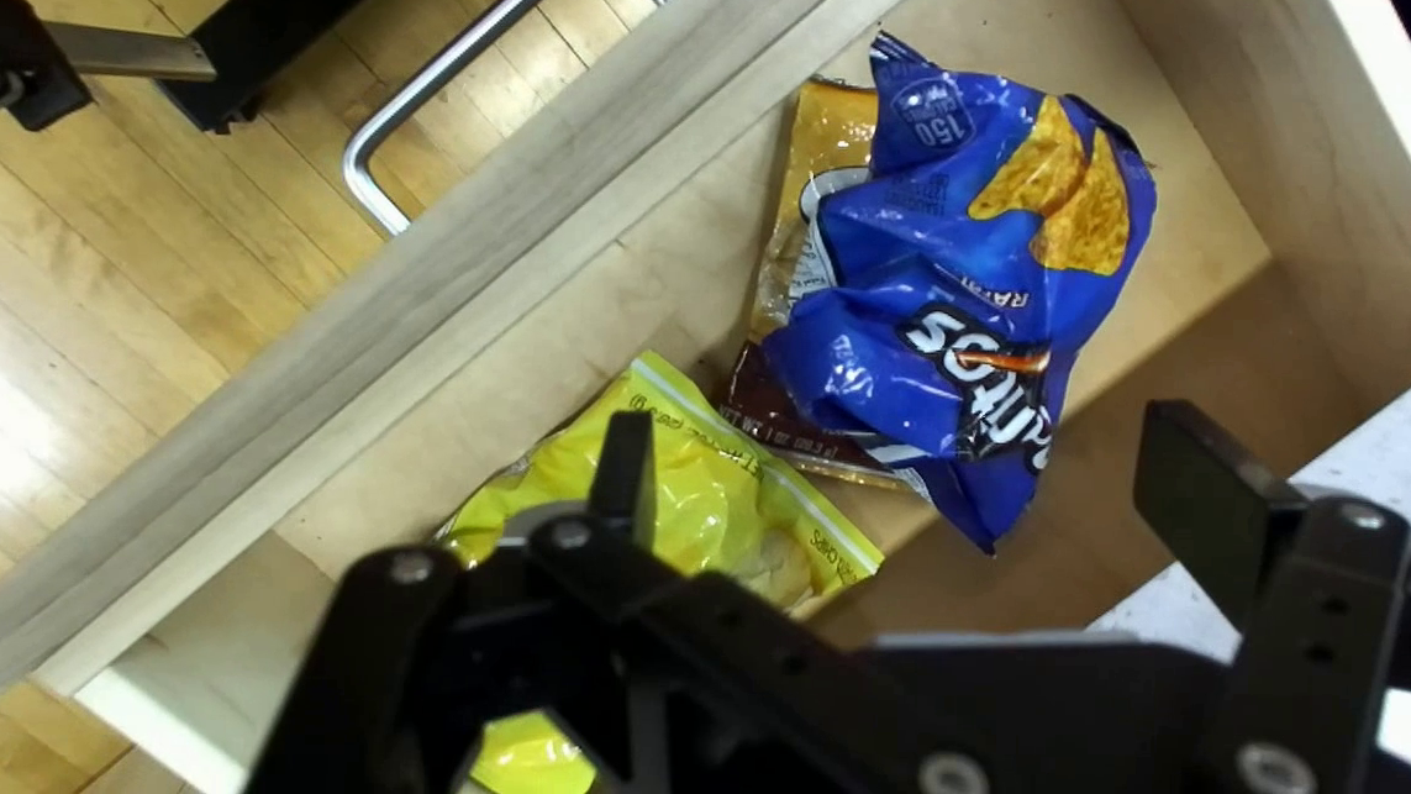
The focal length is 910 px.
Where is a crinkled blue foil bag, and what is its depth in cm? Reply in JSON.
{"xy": [980, 246], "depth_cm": 22.8}
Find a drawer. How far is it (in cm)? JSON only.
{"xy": [1199, 14], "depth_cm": 25.2}
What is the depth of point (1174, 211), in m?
0.312
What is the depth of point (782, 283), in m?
0.305
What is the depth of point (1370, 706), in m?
0.080
